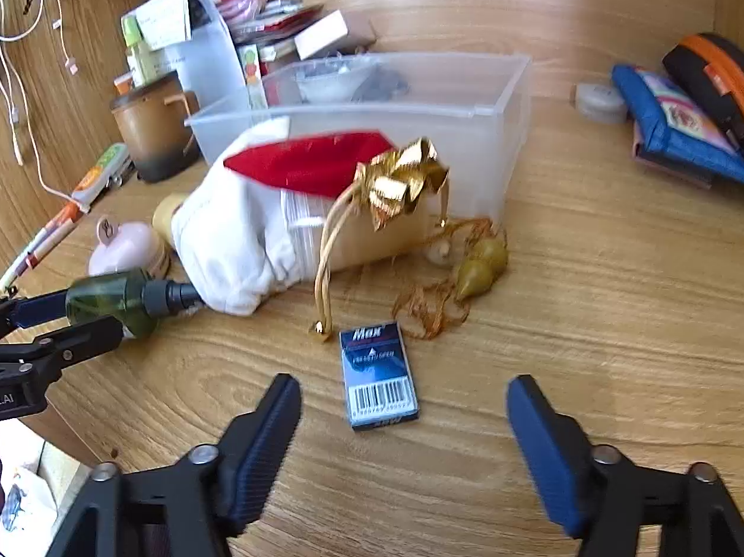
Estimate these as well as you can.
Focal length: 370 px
In this image, which is closer: the blue pouch at <687, 133> or the gold ribbon at <402, 181>? Tell me briefly. the gold ribbon
Set the gripper width for the small blue Max staple box at <379, 376>: how wide is it in inches? Tell me briefly. 1.1 inches wide.
From this vantage point, how far off is the small blue Max staple box at <379, 376> in inches? Answer in a sentence. I'd estimate 5.7 inches.
